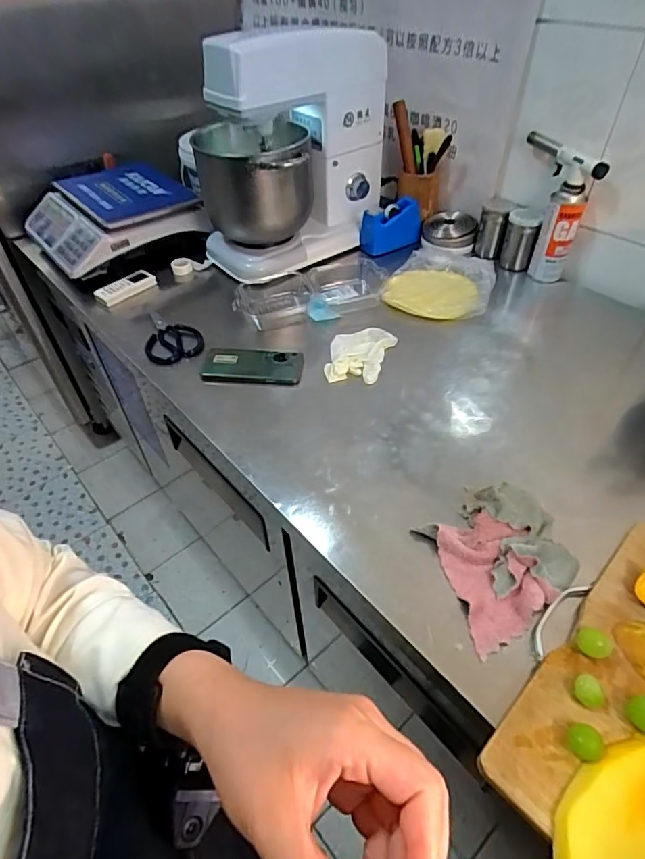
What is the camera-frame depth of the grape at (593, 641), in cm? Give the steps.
Edge pixels: (573, 643), (612, 643)
True span across the view ≈ 3.9 cm
Apparent span = 612 - 573 = 39 px
Focal length ≈ 490 px
Depth = focal length × true span / apparent span = 490 × 3.9 / 39 = 49.0 cm
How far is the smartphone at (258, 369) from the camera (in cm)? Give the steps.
Edge pixels: (202, 365), (303, 369)
True span across the view ≈ 17.3 cm
Apparent span = √((303 - 202)² + (369 - 365)²) = 101 px
Depth = focal length × true span / apparent span = 490 × 17.3 / 101 = 83.9 cm
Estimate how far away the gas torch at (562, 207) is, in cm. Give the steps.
Edge pixels: (586, 155), (531, 278)
True span across the view ≈ 26.3 cm
Apparent span = √((586 - 531)² + (278 - 155)²) = 135 px
Depth = focal length × true span / apparent span = 490 × 26.3 / 135 = 95.5 cm
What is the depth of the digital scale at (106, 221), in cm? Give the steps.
Edge pixels: (36, 245), (190, 190)
True span across the view ≈ 37.0 cm
Apparent span = √((190 - 36)² + (245 - 190)²) = 164 px
Depth = focal length × true span / apparent span = 490 × 37.0 / 164 = 110.5 cm
